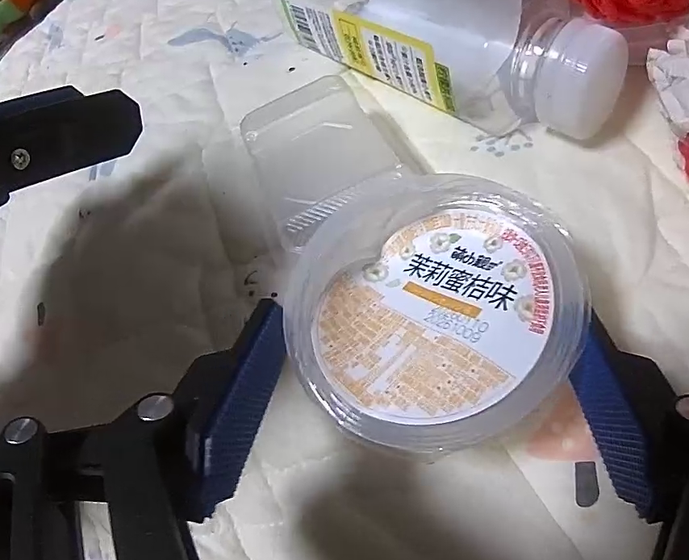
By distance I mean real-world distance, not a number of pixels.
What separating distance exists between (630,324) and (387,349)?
6.8 centimetres

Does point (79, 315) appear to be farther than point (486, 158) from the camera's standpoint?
Yes

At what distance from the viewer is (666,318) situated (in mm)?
116

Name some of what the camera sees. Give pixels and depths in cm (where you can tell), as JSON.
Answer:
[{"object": "round lidded plastic cup", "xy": [436, 307], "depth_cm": 11.1}, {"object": "capped bottle", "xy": [436, 31], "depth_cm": 15.4}, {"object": "clear flat tray", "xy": [315, 152]}]

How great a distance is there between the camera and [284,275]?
16.7 cm

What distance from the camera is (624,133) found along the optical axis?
148 millimetres

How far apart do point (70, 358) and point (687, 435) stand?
7.99 inches

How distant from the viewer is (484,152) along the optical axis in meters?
0.17

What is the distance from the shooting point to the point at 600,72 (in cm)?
12.5

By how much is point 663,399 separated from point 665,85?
0.09 m

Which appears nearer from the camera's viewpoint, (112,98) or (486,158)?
(112,98)

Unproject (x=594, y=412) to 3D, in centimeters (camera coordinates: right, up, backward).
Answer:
(4.9, -3.0, -9.1)

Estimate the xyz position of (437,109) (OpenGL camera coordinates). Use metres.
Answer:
(0.036, 0.066, -0.182)

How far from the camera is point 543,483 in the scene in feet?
0.36

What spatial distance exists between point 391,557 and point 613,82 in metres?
0.15

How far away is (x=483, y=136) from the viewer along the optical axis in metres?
0.17

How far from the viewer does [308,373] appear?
0.11m
